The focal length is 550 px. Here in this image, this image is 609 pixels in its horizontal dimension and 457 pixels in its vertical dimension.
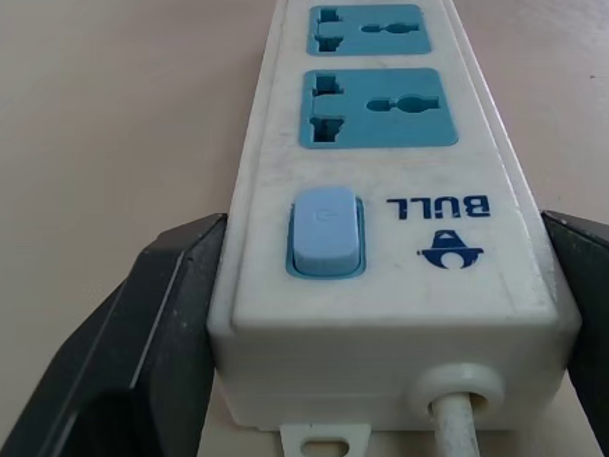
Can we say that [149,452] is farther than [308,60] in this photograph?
No

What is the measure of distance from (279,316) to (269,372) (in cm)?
1.3

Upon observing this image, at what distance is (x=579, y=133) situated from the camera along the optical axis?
16.6 centimetres

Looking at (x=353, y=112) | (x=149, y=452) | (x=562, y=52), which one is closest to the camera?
(x=149, y=452)

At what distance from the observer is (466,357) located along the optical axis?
0.083m

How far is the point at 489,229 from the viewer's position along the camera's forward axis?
0.091m

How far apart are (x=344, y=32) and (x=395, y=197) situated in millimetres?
71

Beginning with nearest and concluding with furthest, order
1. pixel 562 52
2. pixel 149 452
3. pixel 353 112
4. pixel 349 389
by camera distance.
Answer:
1. pixel 149 452
2. pixel 349 389
3. pixel 353 112
4. pixel 562 52

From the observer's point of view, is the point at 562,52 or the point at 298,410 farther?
the point at 562,52

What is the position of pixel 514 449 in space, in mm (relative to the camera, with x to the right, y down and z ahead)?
(37, 39, 97)

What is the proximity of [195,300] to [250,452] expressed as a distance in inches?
1.47

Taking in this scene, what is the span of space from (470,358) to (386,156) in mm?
42

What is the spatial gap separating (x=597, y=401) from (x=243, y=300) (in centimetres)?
5.3

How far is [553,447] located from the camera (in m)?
0.097

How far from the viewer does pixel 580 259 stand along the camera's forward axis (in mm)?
82

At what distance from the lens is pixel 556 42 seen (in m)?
0.209

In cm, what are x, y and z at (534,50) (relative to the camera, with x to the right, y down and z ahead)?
(8.9, -6.9, 20.5)

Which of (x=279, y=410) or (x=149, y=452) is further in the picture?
(x=279, y=410)

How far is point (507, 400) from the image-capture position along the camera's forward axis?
9.3cm

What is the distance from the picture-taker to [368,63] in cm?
13.6

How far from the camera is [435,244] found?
0.089 m

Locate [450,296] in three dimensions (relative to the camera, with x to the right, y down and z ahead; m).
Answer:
(0.022, 0.010, 0.082)

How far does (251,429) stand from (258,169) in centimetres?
4.9
